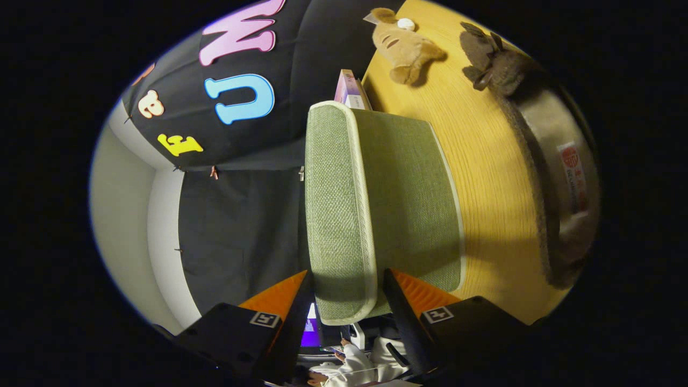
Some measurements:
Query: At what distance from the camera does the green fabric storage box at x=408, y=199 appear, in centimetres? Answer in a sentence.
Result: From the viewpoint of this photo, the green fabric storage box at x=408, y=199 is 17.1 centimetres away.
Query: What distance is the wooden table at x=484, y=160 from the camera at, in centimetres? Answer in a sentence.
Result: From the lens, the wooden table at x=484, y=160 is about 14.6 centimetres away.
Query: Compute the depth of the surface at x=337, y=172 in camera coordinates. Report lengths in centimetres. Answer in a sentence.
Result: From where the picture was taken, the surface at x=337, y=172 is about 14.7 centimetres away.
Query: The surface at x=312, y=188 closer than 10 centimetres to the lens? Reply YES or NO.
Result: NO
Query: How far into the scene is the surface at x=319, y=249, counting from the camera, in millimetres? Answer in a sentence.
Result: From where the picture was taken, the surface at x=319, y=249 is about 135 millimetres away.
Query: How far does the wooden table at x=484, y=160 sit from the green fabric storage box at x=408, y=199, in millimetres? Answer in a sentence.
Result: In the real scene, the green fabric storage box at x=408, y=199 and the wooden table at x=484, y=160 are separated by 102 millimetres, point to point.
